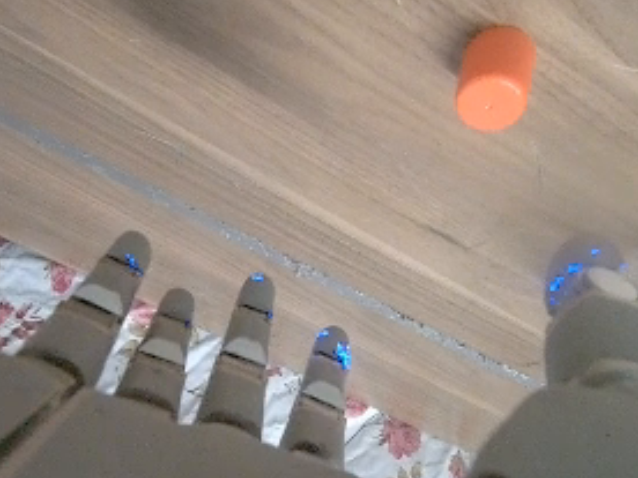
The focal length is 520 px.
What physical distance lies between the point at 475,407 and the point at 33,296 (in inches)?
19.92

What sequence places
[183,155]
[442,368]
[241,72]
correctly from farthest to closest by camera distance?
[442,368]
[183,155]
[241,72]

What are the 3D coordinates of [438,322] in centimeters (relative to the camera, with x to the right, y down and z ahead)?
(9.6, 6.4, 42.2)

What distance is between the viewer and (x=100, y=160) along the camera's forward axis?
1.198ft

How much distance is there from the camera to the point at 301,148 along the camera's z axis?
29.6 centimetres

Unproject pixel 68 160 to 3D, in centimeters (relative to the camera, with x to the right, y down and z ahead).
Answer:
(-18.4, -5.2, 37.8)

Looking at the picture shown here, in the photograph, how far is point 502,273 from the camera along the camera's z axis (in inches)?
13.31

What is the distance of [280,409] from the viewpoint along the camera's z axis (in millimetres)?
627

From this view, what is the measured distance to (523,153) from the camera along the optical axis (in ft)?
0.835

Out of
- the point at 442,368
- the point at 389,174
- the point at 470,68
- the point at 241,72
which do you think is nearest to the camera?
the point at 470,68

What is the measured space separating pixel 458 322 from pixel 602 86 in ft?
0.743

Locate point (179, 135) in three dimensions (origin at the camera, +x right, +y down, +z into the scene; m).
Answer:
(-0.085, -0.056, 0.316)

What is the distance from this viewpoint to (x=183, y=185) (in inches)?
14.27

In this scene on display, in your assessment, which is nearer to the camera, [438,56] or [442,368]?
[438,56]

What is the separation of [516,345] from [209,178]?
10.54 inches

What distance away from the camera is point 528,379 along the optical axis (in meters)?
0.463

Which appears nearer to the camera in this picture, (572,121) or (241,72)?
(572,121)

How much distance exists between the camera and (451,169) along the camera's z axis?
27.6 centimetres

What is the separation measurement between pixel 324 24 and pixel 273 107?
0.058 metres

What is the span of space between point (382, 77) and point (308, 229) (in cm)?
14.0

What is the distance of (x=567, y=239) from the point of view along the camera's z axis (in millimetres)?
295

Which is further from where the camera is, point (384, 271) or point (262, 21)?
point (384, 271)

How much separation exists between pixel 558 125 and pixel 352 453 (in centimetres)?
51.4
